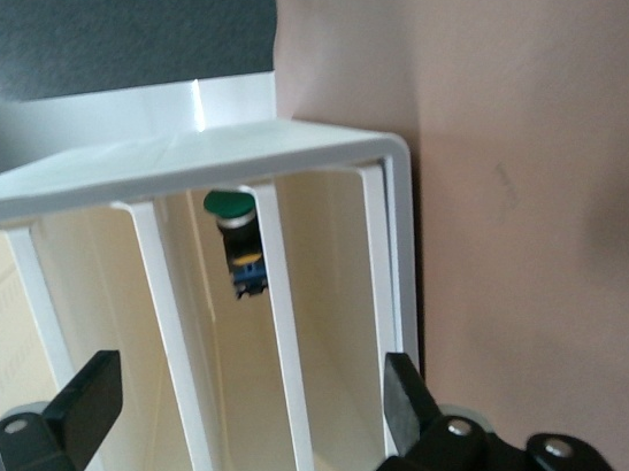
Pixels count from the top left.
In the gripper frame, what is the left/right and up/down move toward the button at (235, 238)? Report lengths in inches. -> 0.8in left / 1.2in up
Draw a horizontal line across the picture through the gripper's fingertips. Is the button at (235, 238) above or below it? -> above
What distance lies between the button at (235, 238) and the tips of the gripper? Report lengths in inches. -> roughly 5.7in
